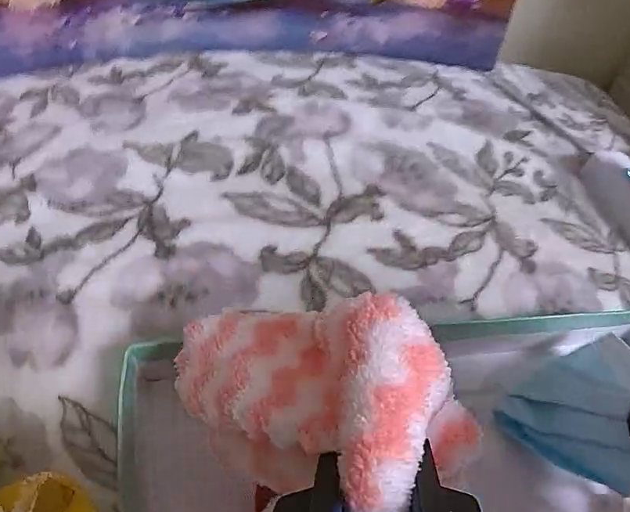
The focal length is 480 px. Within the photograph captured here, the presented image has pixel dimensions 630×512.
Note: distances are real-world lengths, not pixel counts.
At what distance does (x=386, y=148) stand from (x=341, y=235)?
94 millimetres

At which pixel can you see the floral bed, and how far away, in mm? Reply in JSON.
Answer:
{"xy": [215, 185], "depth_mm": 291}

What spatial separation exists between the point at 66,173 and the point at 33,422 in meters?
0.159

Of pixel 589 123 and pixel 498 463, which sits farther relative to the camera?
pixel 589 123

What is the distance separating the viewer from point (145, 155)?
0.302 m

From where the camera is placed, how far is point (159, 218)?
269 mm

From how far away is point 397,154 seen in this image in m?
0.335

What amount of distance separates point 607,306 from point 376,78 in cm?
26.7

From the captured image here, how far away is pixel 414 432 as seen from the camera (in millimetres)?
96

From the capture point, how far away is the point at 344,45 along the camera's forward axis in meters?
0.420

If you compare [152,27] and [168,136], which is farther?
[152,27]

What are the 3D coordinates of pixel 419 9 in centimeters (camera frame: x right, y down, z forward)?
(8.9, -23.5, 40.3)

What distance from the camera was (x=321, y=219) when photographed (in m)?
0.285

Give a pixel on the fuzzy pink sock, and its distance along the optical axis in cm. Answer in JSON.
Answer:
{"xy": [325, 388], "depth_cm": 11.7}

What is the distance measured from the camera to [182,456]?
18.5 centimetres

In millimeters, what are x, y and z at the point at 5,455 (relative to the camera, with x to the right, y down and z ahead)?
(-145, 83, 173)

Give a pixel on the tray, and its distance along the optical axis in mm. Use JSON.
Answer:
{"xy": [125, 420], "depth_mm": 170}

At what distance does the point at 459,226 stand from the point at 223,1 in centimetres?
27.5

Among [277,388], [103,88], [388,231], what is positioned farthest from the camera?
[103,88]

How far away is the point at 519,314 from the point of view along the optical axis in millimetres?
263
